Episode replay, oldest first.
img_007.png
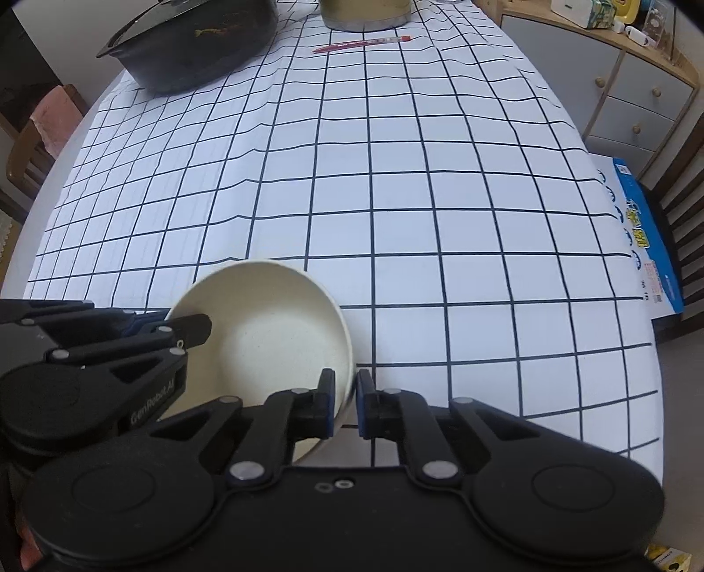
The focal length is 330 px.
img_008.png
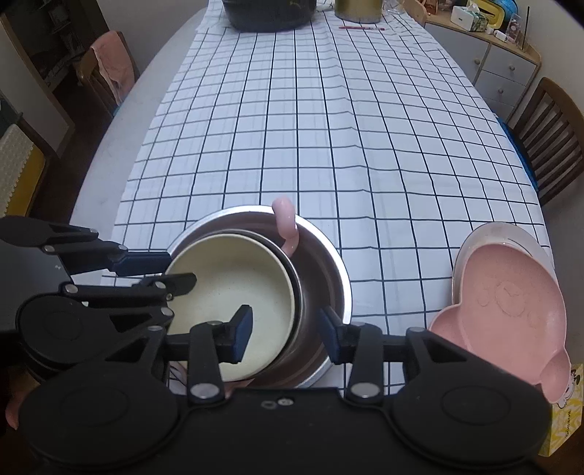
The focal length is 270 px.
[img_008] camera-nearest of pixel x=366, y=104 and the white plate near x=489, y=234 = the white plate near x=489, y=234
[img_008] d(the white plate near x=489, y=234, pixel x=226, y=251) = 0.291 m
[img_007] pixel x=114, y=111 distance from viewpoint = 0.363 m
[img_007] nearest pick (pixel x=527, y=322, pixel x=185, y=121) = pixel x=527, y=322
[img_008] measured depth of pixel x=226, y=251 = 0.181 m
